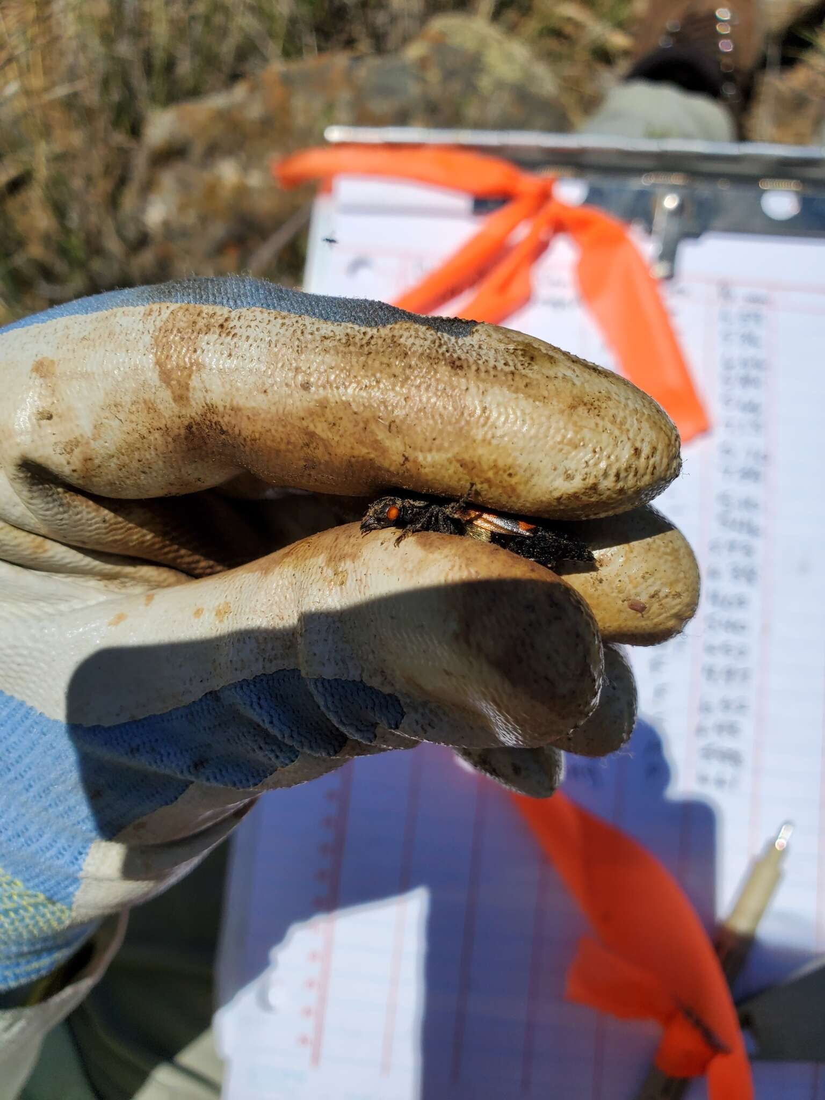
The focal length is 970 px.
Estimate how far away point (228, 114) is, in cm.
52.4
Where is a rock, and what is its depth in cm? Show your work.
Pixel: (287, 113)
Edges: (119, 219), (525, 48)
Span in the image = sqrt((525 - 119)^2 + (219 - 48)^2) = 441 px
Actual span: about 24.0 cm
Depth = focal length * actual span / span in the image = 970 * 24.0 / 441 = 52.8 cm
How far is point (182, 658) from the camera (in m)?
0.264
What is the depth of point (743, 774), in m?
0.396
